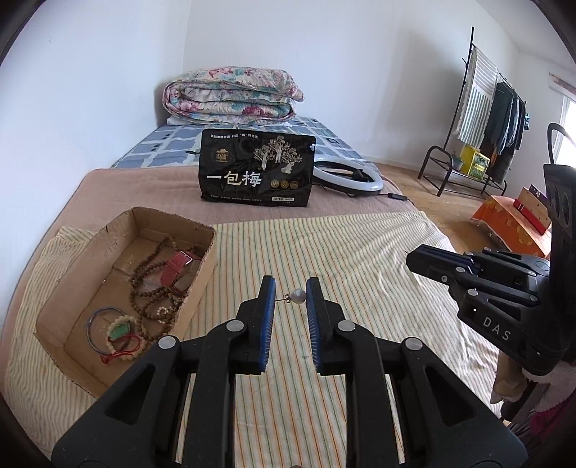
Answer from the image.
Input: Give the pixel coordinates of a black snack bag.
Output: 257,167
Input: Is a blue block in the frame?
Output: No
